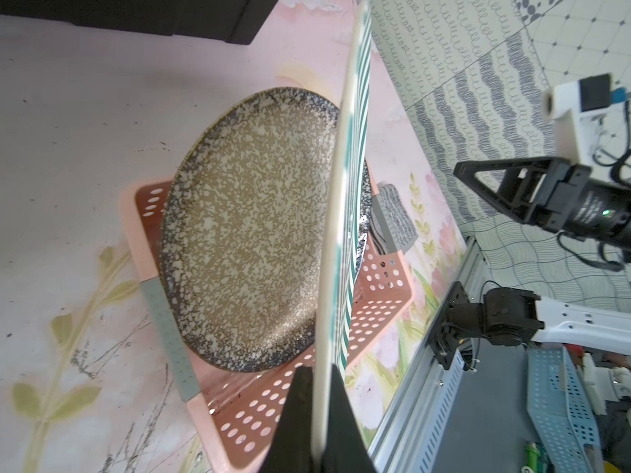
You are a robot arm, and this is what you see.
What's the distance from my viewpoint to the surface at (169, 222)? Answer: 18.7 centimeters
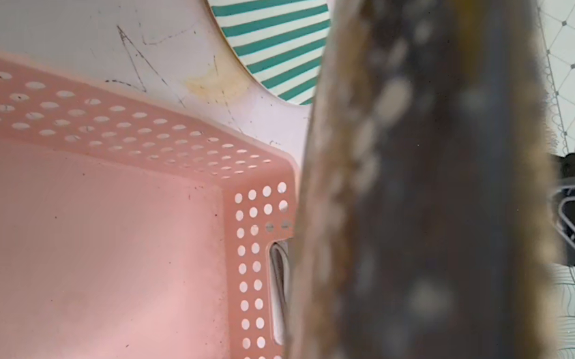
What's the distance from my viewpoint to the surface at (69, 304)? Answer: 29.8 centimeters
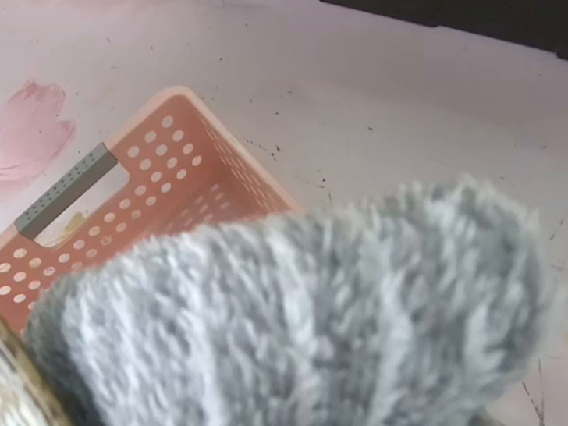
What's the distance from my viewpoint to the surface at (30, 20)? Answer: 54.3 centimeters
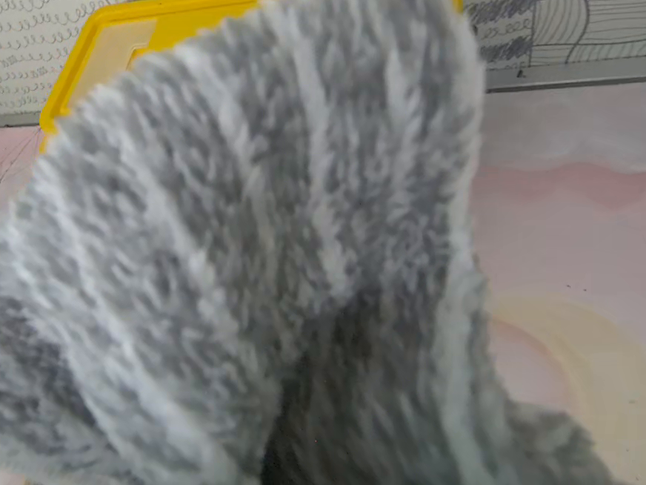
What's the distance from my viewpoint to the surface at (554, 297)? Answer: 43.8 centimeters
